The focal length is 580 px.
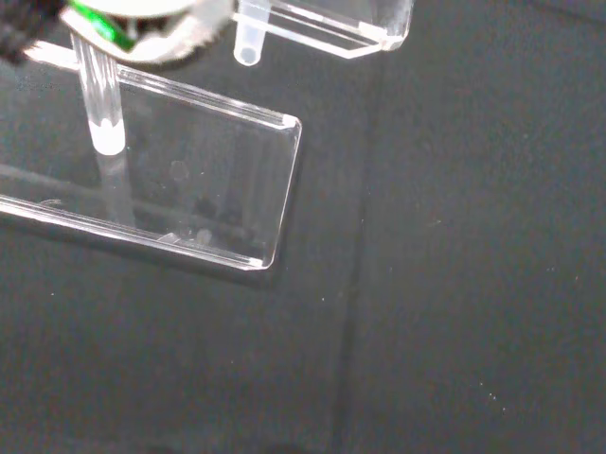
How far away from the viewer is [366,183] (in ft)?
1.14

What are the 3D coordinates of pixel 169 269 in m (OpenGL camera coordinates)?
(-0.071, -0.021, -0.301)

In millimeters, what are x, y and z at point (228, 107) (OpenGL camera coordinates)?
(-45, 71, -341)

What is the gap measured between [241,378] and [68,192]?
13.1 cm

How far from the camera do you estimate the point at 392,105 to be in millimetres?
371

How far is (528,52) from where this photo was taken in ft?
1.36

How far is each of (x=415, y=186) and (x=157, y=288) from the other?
164 millimetres

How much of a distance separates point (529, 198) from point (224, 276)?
0.20 m

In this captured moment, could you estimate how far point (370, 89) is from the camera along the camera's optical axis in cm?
37.1

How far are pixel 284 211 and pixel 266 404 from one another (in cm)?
10.5

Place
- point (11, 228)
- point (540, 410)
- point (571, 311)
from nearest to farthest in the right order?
point (11, 228), point (540, 410), point (571, 311)

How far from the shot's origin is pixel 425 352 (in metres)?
0.32

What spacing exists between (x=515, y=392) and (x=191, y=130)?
0.23 m

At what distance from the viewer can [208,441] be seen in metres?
0.28

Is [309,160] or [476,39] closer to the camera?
[309,160]

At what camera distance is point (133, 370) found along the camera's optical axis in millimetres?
280

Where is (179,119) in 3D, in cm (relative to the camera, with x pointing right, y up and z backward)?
(-7.2, 6.2, -33.0)

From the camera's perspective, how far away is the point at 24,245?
11.34 inches

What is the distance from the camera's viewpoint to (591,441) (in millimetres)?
326

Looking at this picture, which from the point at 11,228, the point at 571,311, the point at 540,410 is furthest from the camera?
the point at 571,311

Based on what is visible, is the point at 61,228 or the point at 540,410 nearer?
the point at 61,228

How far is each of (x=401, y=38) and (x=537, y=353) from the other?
249mm
